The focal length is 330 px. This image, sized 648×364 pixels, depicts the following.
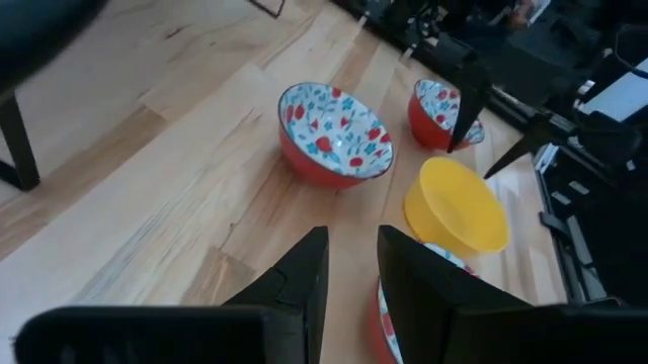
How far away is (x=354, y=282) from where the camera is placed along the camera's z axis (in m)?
0.285

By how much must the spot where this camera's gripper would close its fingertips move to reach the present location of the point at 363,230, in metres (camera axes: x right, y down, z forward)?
(0.028, 0.025, 0.217)

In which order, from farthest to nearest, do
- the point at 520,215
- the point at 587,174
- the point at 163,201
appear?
the point at 587,174, the point at 520,215, the point at 163,201

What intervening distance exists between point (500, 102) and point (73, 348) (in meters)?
0.773

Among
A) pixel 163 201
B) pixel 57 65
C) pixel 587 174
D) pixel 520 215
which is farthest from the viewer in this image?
pixel 587 174

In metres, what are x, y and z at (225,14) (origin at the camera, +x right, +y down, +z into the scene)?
(-0.135, -0.230, 0.437)

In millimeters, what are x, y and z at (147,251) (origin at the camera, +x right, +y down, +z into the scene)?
(-123, 45, 224)

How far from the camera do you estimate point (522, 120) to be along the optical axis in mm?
674

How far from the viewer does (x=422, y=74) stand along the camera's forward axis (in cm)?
62.2

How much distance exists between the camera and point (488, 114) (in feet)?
2.156

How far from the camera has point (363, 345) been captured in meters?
0.255

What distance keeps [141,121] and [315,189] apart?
167 millimetres

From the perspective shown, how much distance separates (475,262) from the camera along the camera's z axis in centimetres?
37.4

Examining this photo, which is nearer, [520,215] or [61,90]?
[61,90]

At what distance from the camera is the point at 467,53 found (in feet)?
1.034

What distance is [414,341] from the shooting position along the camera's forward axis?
0.250 feet

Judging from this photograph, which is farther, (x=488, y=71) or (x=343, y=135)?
(x=343, y=135)

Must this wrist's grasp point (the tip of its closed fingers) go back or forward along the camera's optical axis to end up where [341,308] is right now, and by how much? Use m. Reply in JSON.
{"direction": "forward", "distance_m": 0.155}

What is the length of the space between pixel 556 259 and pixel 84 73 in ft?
1.959

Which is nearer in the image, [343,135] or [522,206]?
[343,135]

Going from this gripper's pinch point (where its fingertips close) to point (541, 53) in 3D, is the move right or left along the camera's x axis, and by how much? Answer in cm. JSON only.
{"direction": "right", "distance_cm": 15.7}

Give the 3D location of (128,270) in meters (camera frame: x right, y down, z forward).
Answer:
(-0.129, 0.056, 0.212)

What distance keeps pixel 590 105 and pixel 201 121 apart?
0.700 meters

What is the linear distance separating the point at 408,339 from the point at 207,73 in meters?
0.351

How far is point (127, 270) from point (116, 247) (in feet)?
0.059

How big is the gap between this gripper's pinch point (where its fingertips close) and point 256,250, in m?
0.169

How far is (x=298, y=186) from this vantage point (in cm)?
32.0
